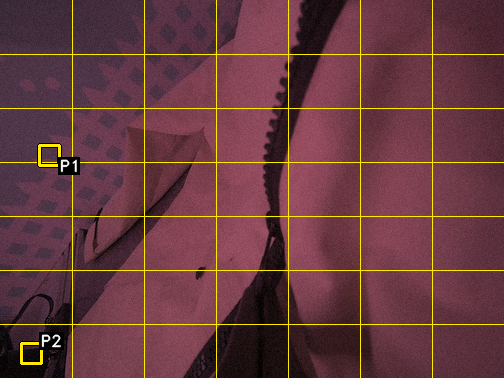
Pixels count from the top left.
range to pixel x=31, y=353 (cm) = 34.0
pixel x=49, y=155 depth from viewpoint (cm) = 49.1
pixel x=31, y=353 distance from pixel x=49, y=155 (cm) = 35.7
